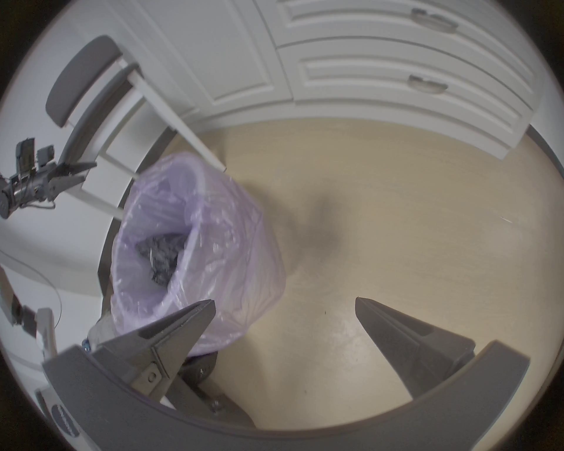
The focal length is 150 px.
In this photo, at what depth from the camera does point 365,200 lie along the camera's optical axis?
0.318 meters

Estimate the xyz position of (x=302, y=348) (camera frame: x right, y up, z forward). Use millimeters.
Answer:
(40, -243, 250)

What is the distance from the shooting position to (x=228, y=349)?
0.955 ft

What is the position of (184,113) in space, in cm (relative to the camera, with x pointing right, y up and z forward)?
(-49.7, 56.9, 57.6)

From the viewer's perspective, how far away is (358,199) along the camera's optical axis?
1.063 feet

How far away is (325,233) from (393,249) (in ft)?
0.477

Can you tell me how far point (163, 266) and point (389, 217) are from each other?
44.0 centimetres

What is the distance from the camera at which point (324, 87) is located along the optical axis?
0.343 metres

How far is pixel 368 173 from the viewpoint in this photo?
33.8cm

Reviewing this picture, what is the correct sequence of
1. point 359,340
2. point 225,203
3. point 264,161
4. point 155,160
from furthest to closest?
point 155,160
point 264,161
point 359,340
point 225,203

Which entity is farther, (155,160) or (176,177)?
(155,160)

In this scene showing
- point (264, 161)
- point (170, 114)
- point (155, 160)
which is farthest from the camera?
point (155, 160)

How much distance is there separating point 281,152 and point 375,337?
19.31 inches

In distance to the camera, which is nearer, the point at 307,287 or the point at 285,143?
the point at 307,287

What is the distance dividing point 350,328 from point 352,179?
32.7 centimetres

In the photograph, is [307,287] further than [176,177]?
Yes

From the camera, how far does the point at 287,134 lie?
48.1 cm

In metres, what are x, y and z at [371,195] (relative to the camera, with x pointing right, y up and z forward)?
(0.206, 0.069, 0.317)

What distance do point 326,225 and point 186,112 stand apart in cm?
84.7

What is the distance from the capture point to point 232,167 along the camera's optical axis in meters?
0.506

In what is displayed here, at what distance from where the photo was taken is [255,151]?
0.498 meters

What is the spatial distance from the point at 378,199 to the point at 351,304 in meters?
0.232

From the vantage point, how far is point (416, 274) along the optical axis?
9.06 inches
